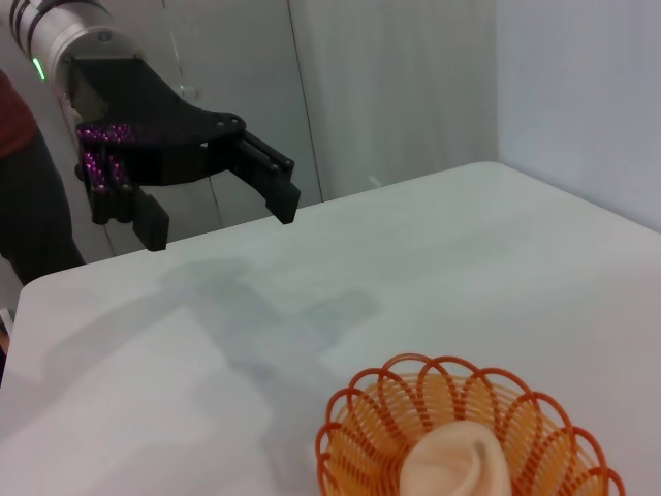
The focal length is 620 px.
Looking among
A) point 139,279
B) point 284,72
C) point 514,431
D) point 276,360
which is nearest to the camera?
point 514,431

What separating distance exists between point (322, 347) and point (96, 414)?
0.574 ft

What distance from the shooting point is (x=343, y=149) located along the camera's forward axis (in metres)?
1.706

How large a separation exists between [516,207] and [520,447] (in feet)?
1.268

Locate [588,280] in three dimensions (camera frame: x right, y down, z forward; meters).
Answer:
(0.214, 0.026, 0.539)

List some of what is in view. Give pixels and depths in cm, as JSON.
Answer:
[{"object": "basket", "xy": [371, 412], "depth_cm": 37.4}, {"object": "pastry", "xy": [459, 468], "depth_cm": 30.9}]

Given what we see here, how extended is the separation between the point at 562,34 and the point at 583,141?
10.9 centimetres

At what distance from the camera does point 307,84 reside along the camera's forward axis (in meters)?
1.837

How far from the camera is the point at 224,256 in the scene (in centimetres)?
67.6

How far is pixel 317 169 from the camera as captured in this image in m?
1.992

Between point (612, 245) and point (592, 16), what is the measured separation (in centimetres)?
21.6

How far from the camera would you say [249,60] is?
1.801 metres

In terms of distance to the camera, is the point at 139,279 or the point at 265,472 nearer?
the point at 265,472

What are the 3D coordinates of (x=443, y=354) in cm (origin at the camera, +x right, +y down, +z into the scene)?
(8.1, 8.0, 47.6)

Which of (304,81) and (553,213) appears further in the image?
(304,81)

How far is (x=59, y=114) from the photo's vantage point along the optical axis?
172.2cm

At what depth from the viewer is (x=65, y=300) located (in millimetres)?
633

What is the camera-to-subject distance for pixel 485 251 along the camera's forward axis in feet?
1.997
